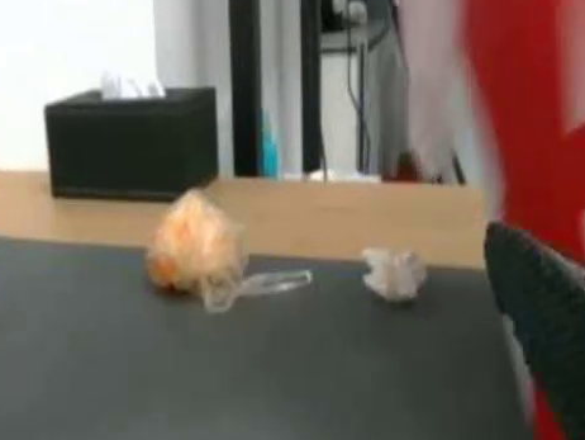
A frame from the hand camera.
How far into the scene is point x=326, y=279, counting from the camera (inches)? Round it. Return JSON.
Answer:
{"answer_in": 21}
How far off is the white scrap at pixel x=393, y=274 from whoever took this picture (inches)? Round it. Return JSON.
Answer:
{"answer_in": 20}
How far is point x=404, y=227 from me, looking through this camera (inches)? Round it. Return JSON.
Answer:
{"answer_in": 26}
